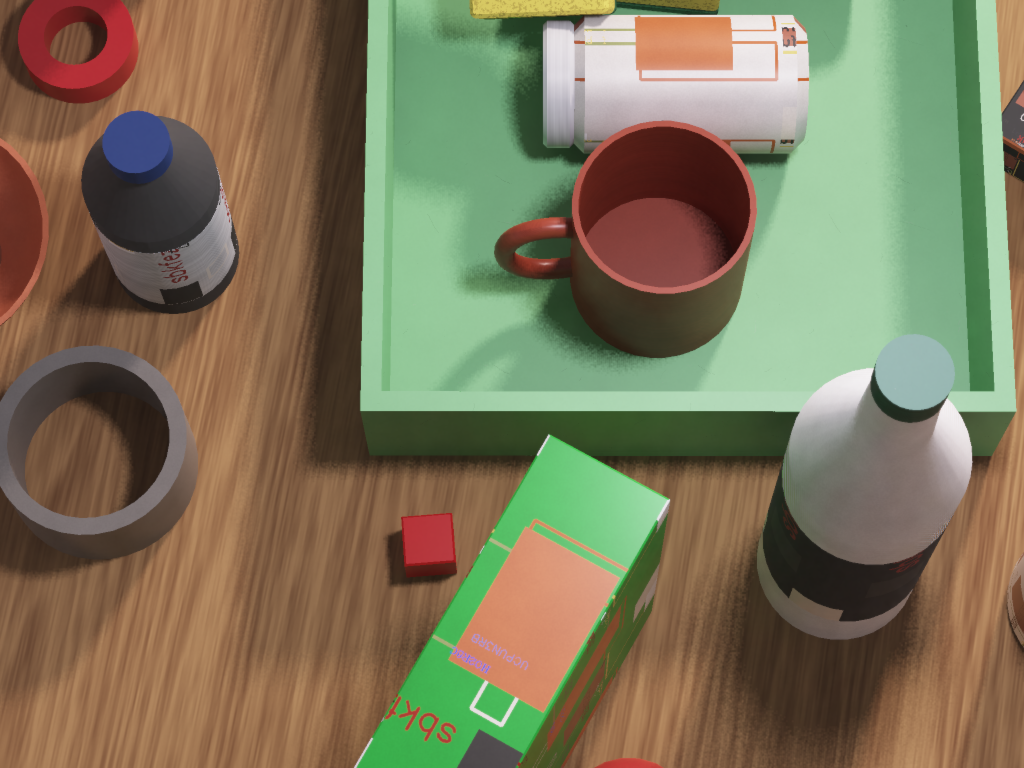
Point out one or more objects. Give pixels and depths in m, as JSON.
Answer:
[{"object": "mug", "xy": [650, 235], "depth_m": 1.413}]

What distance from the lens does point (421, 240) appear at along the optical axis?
141.7cm

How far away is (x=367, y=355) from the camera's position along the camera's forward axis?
1324mm

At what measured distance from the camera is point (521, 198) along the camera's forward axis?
142.3 cm

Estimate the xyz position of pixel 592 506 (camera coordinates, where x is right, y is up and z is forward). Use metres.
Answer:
(0.033, -0.050, 1.165)

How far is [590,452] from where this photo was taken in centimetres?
138.1

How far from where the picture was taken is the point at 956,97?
56.58 inches

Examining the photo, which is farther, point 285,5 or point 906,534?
point 285,5

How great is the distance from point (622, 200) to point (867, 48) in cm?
15.1

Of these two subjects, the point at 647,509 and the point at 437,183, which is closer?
the point at 647,509

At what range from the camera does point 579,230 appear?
1.316 meters

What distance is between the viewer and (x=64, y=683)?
1.356 meters

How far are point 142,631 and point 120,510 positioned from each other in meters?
0.067

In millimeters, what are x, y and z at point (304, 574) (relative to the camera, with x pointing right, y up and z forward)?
(-99, -91, 1371)

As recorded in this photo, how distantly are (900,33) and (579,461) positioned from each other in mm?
385

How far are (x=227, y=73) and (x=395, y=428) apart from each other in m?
0.224

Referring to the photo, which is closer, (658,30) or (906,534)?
(906,534)

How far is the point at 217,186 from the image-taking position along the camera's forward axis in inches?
52.17
